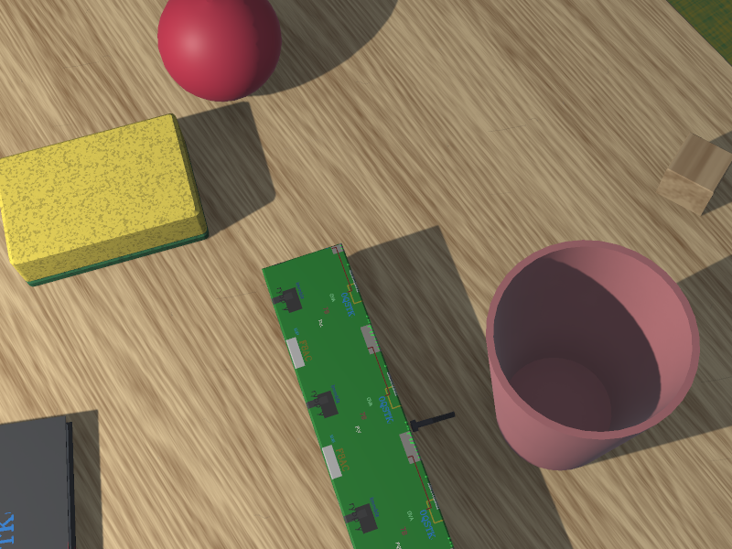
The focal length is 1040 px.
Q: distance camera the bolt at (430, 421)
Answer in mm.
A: 503 mm.
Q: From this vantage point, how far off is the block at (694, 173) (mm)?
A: Approximately 528 mm.
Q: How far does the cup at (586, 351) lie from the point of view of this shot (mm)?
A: Depth: 500 mm.
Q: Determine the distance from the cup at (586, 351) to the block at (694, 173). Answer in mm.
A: approx 111 mm
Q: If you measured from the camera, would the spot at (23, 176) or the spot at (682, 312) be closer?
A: The spot at (682, 312), by the look of it.
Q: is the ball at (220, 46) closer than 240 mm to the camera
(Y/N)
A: N
